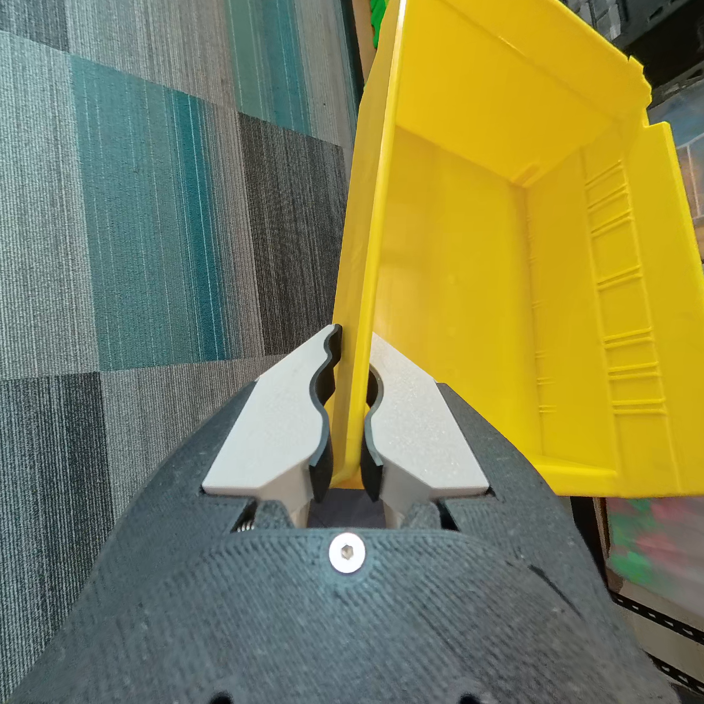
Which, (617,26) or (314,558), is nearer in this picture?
(314,558)

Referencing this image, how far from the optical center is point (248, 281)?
3.474 feet

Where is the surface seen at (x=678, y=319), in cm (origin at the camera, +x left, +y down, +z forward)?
(-19.9, -2.0, 18.0)

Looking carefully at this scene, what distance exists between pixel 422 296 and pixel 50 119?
1216 millimetres

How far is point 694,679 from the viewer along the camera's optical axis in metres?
0.705

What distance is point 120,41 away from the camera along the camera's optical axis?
0.919m

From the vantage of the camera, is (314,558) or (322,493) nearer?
(314,558)

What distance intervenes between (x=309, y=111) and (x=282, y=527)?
1631mm

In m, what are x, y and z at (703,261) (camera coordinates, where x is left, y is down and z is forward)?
(-0.729, -0.187, 0.612)

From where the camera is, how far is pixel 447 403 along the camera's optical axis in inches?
3.41

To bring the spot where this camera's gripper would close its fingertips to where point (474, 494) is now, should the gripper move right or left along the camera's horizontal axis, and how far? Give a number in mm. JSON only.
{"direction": "right", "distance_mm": 26}

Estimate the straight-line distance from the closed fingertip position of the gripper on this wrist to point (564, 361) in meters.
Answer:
0.186

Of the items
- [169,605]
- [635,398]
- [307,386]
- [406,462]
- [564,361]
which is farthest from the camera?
[564,361]

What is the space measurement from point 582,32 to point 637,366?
218 millimetres

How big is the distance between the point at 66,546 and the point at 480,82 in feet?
3.899

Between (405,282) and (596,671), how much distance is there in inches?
7.88

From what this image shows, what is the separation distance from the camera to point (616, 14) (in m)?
0.669

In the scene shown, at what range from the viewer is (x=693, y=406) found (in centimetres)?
16.8

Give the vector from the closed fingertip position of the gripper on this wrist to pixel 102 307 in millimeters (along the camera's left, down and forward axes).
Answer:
(702, -111, 679)

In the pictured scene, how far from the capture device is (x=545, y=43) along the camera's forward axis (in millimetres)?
195

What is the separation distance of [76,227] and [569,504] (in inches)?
62.55

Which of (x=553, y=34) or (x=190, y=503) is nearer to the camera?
(x=190, y=503)

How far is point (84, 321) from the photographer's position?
80.8cm

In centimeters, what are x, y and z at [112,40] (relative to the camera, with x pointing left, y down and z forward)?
(73.8, -96.0, 90.9)

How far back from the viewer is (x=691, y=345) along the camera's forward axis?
17.3 cm

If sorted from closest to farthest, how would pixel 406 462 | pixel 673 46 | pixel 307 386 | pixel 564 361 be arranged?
pixel 406 462 → pixel 307 386 → pixel 564 361 → pixel 673 46

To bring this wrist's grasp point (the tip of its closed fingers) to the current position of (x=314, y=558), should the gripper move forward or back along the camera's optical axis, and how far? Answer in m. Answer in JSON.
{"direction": "back", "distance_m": 0.103}
